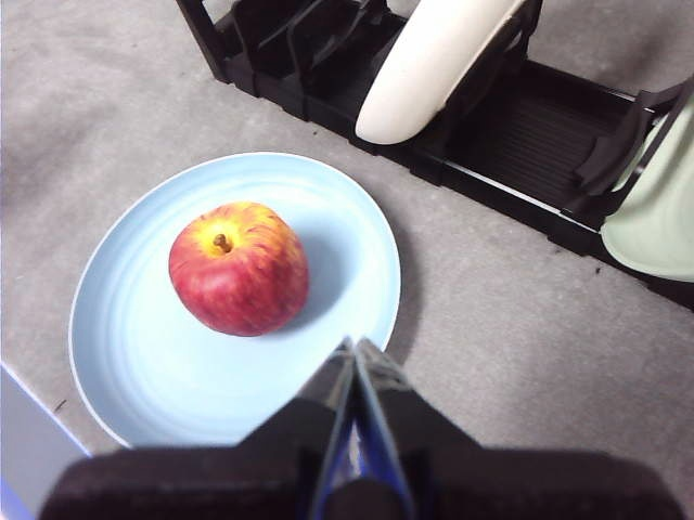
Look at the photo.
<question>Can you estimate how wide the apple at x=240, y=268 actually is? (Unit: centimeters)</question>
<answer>6.8 cm</answer>
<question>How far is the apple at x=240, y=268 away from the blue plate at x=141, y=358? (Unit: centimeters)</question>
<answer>10.5 cm</answer>
